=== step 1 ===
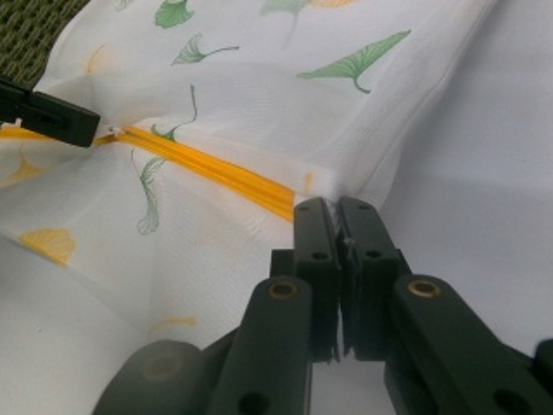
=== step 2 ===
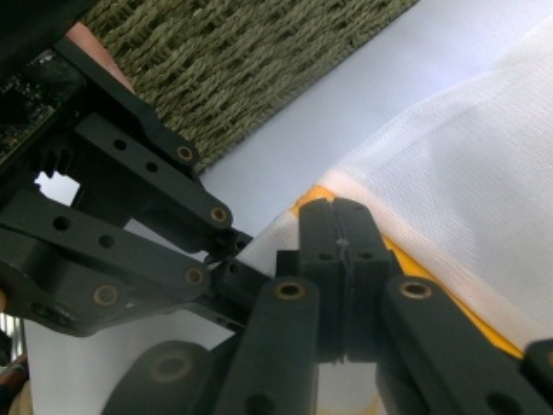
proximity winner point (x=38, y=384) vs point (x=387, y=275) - Point (x=387, y=275).
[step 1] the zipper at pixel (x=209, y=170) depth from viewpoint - 20 centimeters.
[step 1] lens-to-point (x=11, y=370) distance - 24 centimeters.
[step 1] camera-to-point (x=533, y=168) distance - 14 centimeters.
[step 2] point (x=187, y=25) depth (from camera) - 16 centimeters.
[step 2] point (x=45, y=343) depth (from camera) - 22 centimeters.
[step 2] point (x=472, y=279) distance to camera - 11 centimeters.
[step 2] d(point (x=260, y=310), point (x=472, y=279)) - 8 centimeters.
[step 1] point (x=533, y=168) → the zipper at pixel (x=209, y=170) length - 14 centimeters.
